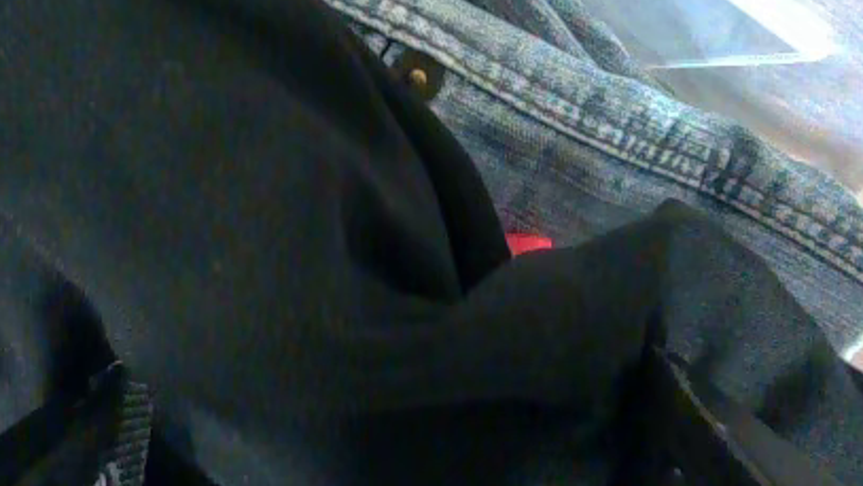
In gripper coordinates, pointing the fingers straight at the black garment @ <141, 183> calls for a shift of 2.8 centimeters left and 2.9 centimeters up.
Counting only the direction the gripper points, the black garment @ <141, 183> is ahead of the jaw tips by 0.6 centimeters.
